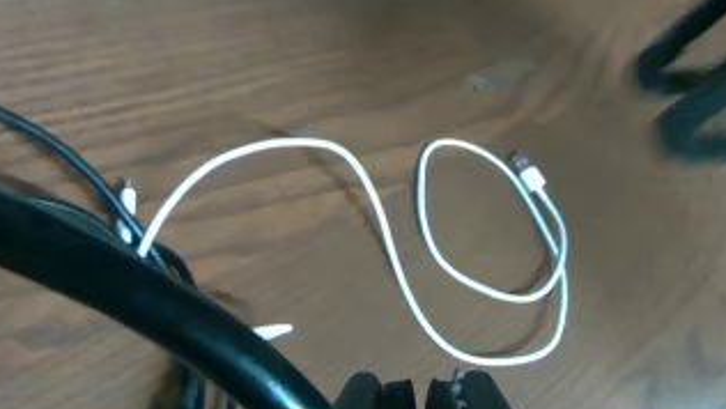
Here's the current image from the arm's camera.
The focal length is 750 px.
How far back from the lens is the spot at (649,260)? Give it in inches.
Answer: About 20.6 inches.
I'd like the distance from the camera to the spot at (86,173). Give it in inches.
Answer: 12.2 inches, roughly.
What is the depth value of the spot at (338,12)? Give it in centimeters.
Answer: I'd estimate 44.3 centimeters.
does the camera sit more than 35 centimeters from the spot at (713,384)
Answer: Yes
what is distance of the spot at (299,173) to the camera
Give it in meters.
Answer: About 0.380 meters from the camera.
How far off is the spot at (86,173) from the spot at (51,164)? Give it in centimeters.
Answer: Just about 1.4 centimeters.
